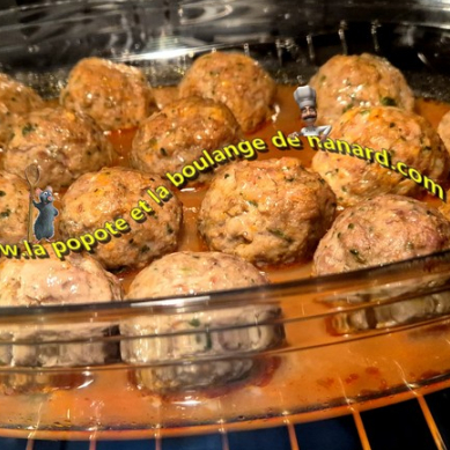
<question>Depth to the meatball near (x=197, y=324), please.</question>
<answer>0.235 m</answer>
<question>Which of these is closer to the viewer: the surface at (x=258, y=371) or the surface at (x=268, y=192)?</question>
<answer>the surface at (x=258, y=371)</answer>
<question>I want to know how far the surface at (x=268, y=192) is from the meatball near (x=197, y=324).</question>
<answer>0.097 m</answer>
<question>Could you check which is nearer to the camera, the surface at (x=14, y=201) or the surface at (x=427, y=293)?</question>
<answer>the surface at (x=427, y=293)</answer>
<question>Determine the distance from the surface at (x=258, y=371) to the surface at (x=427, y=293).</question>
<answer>0.056 m</answer>
